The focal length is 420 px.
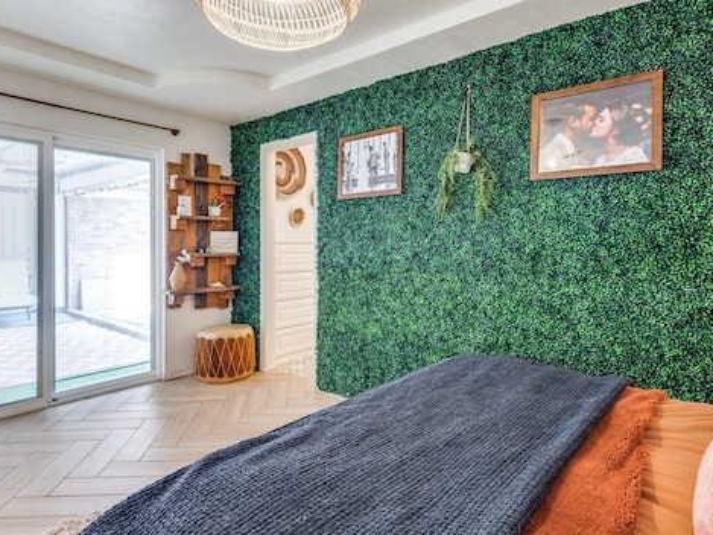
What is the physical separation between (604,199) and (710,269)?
0.53 meters

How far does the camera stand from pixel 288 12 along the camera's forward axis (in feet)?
7.29

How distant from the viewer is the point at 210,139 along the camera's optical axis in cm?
404

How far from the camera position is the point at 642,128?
6.98 feet

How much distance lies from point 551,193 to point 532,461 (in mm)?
1680

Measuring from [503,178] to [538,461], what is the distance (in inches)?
71.3

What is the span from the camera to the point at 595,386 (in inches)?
68.1

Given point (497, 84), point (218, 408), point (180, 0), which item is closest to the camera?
point (180, 0)

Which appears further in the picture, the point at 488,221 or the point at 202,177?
the point at 202,177

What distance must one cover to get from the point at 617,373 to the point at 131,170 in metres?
3.84

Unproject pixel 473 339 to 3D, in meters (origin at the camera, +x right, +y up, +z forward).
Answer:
(0.71, -0.44, 2.69)

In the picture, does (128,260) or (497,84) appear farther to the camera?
(128,260)

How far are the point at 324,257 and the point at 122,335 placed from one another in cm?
194

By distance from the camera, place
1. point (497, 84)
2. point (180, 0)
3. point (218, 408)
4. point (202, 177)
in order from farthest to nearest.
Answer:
1. point (202, 177)
2. point (218, 408)
3. point (497, 84)
4. point (180, 0)

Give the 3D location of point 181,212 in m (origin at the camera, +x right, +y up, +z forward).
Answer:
(-1.64, 0.52, 3.78)

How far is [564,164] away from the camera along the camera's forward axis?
2.32 meters

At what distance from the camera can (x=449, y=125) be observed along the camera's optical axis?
276 centimetres

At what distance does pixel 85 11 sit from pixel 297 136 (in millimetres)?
1790

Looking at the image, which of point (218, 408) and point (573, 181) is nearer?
point (573, 181)

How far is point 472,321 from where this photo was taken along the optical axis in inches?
106

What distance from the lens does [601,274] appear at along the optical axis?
89.4 inches

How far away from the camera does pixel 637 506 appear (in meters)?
0.98

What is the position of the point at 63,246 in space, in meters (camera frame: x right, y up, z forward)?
(-2.35, 0.17, 3.18)
